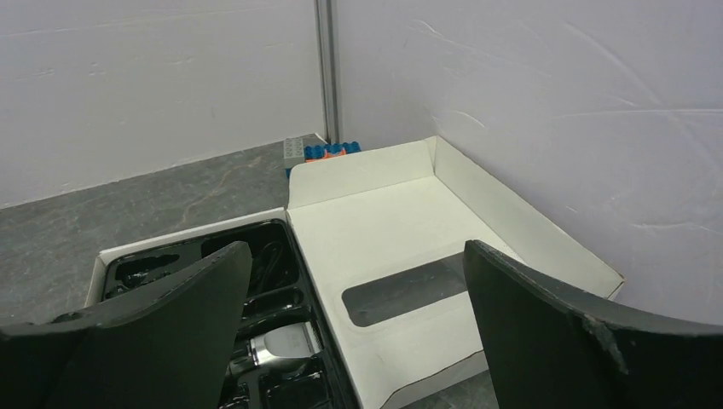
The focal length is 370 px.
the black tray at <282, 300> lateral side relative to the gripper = left
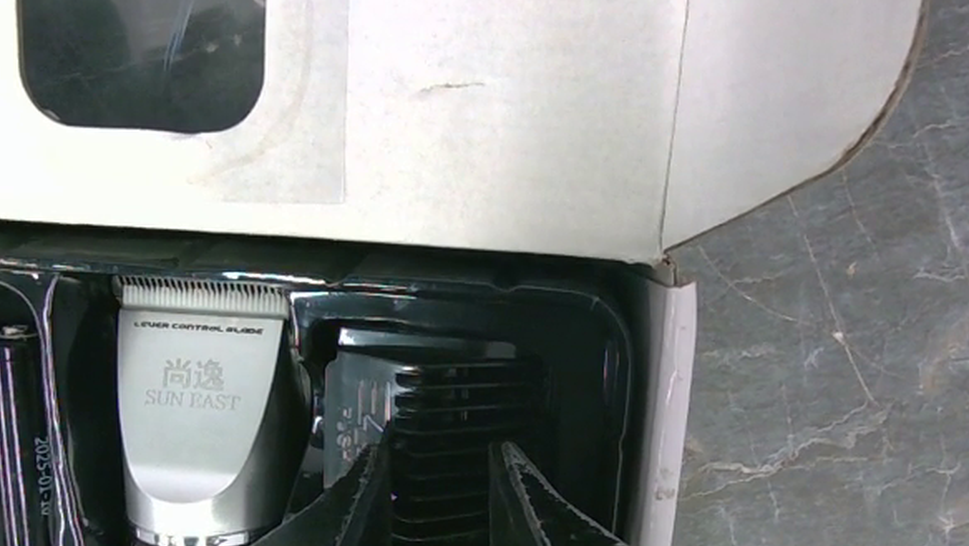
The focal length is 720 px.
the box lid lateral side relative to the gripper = right
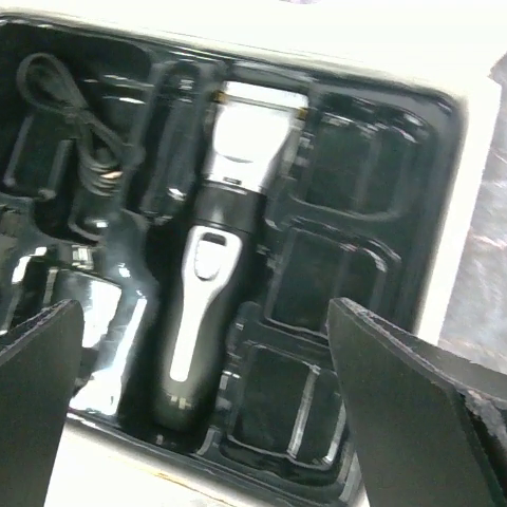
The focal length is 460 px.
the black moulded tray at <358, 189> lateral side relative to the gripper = right
